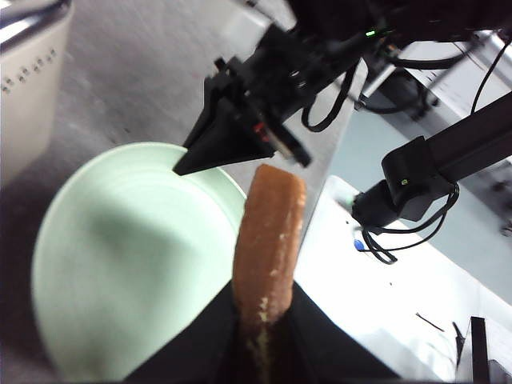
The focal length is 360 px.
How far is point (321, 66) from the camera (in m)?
0.275
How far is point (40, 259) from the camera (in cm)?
20.6
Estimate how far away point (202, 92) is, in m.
0.532
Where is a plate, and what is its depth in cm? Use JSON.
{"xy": [119, 255], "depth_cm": 26.7}
